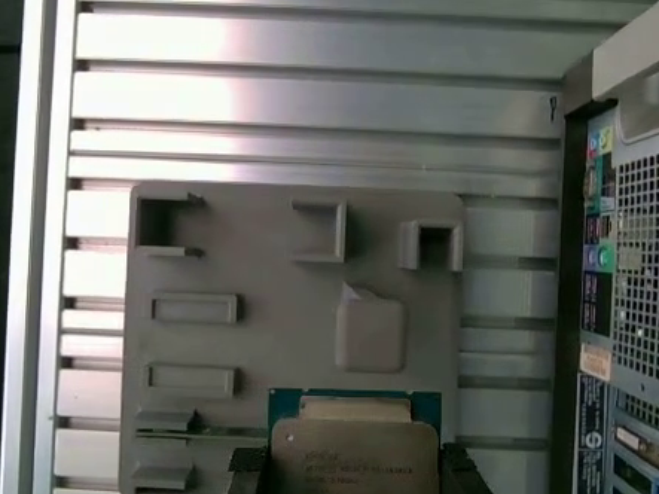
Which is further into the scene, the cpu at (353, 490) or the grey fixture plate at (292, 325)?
the grey fixture plate
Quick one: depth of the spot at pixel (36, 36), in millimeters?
about 389 mm
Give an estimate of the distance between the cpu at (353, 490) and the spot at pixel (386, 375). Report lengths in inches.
about 9.4 in
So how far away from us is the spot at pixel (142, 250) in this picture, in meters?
about 0.345 m
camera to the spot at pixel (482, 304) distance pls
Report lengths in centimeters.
about 39.2 cm
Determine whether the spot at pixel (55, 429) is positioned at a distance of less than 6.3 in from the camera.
nope
